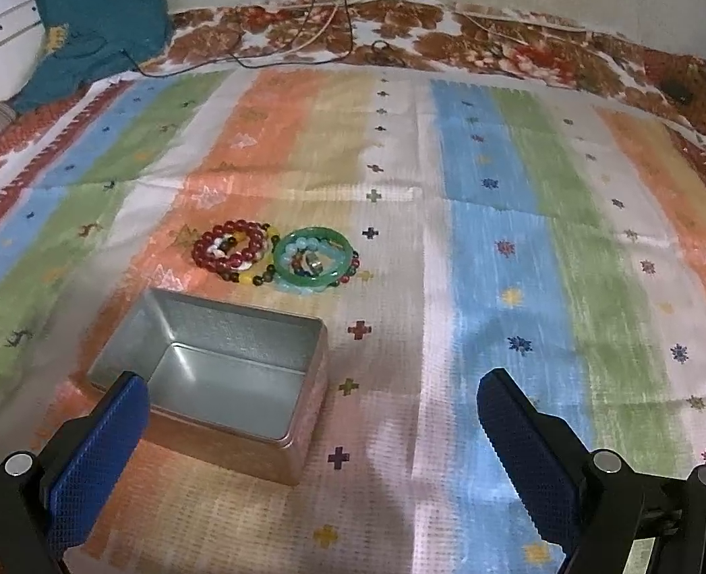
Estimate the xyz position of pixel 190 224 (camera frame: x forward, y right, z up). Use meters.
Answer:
(0.428, -0.178, 0.068)

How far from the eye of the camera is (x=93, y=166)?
0.507 meters

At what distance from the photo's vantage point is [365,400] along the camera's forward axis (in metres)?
0.291

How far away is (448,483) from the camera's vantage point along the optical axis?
0.249 meters

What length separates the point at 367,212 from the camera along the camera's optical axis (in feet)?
1.433

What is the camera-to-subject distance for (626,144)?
58.4cm

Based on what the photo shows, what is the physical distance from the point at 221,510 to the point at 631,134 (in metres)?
0.834

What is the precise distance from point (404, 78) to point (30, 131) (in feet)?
2.476

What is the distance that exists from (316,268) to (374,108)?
1.140 ft

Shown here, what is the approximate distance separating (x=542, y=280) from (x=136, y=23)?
1082 millimetres

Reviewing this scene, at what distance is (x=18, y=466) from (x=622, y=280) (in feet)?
1.593

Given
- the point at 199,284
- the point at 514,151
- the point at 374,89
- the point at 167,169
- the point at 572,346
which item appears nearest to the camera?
the point at 572,346

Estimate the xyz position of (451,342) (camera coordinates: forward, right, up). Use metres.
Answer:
(0.331, 0.080, -0.046)

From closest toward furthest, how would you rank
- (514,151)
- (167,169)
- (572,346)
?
(572,346) → (167,169) → (514,151)

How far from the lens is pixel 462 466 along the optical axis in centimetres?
25.8

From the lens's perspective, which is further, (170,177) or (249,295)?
(170,177)

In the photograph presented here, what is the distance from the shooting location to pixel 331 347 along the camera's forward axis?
0.334 m

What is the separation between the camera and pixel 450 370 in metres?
0.311

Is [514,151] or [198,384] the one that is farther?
[514,151]

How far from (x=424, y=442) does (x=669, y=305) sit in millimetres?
323

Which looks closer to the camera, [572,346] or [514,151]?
[572,346]

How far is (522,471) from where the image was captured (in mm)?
88

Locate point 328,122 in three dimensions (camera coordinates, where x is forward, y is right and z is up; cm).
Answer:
(57.1, -3.3, 23.9)
